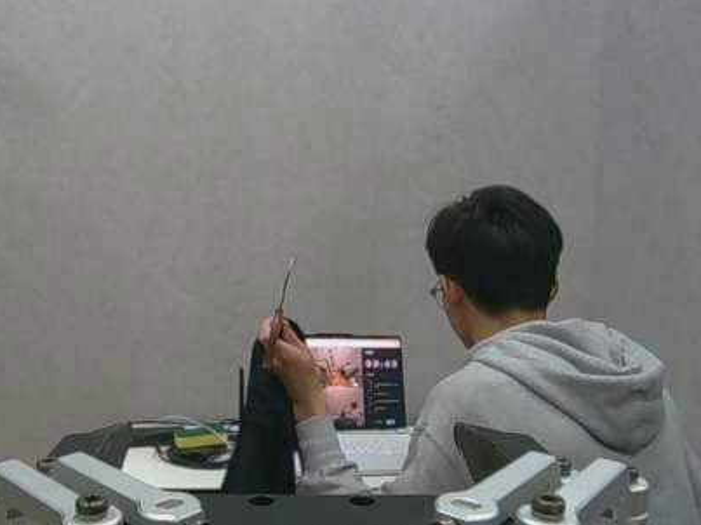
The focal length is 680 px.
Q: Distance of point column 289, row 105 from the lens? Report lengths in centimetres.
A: 179.5 centimetres.
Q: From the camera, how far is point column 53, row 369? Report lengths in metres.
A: 1.658 metres.
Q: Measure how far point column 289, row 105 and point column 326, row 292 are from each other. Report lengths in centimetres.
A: 50.2 centimetres.
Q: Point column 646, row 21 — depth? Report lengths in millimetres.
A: 1820 millimetres.
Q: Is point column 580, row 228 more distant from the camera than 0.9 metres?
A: Yes.
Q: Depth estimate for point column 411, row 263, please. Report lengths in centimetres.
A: 187.2 centimetres.
